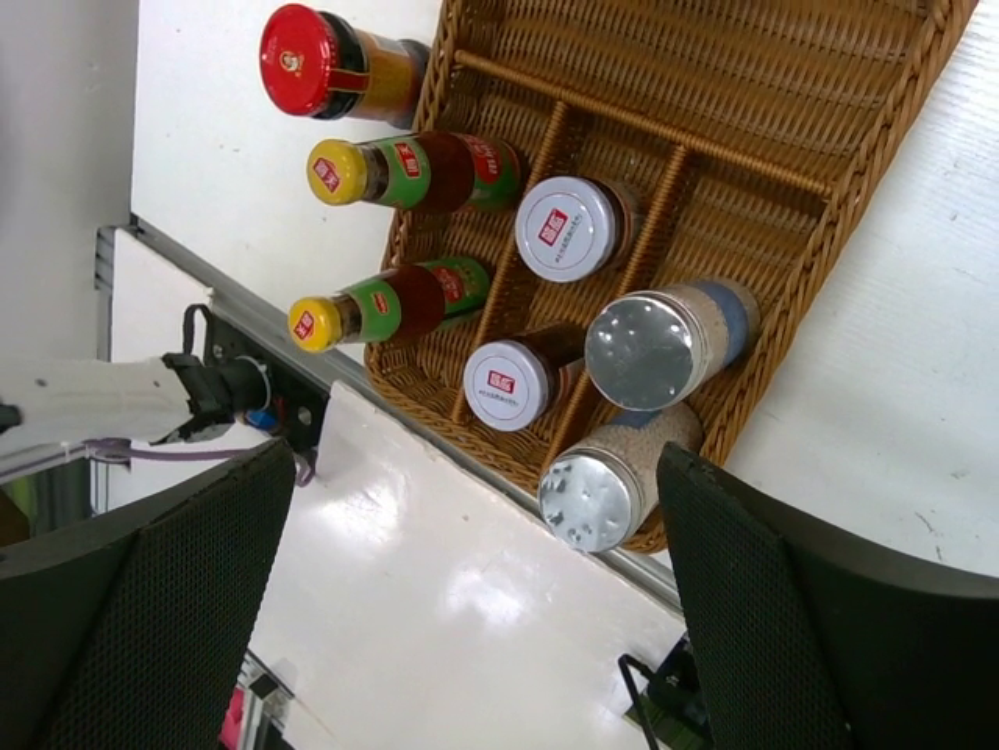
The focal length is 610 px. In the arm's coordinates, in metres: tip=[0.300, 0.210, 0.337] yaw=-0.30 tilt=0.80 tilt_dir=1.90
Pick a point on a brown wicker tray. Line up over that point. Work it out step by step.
Brown wicker tray: pixel (754, 117)
Spot straight below the gripper: (671, 338)
Gap right in the image ≈ 0.000 m
Gap up in the image ≈ 0.116 m
Image right, in the arm's axes = (cos(yaw), sin(yaw)) = (cos(-0.30), sin(-0.30)) = (0.955, -0.296)
Image up, in the arm's axes = (-sin(yaw), cos(yaw)) = (0.296, 0.955)
Move = gap right * image right + gap up * image up = 0.000 * (0.955, -0.296) + 0.116 * (0.296, 0.955) = (0.034, 0.111) m
New position = tip + move = (0.300, 0.210) + (0.034, 0.111) = (0.334, 0.321) m
Distance to move = sqrt(0.034^2 + 0.111^2) = 0.116 m
Lined up already (within 0.02 m)? 0.116 >= 0.02, so no
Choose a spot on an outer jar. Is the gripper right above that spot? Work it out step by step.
Outer jar: pixel (598, 491)
Spot straight below the gripper: (671, 338)
Gap right in the image ≈ -0.033 m
Gap up in the image ≈ -0.087 m
Image right, in the arm's axes = (cos(yaw), sin(yaw)) = (cos(-0.30), sin(-0.30)) = (0.955, -0.296)
Image up, in the arm's axes = (-sin(yaw), cos(yaw)) = (0.296, 0.955)
Move = gap right * image right + gap up * image up = -0.033 * (0.955, -0.296) + (-0.087) * (0.296, 0.955) = (-0.057, -0.073) m
New position = tip + move = (0.300, 0.210) + (-0.057, -0.073) = (0.243, 0.137) m
Distance to move = sqrt((-0.057)^2 + (-0.073)^2) = 0.093 m
Lined up (within 0.02 m)? 0.093 >= 0.02, so no
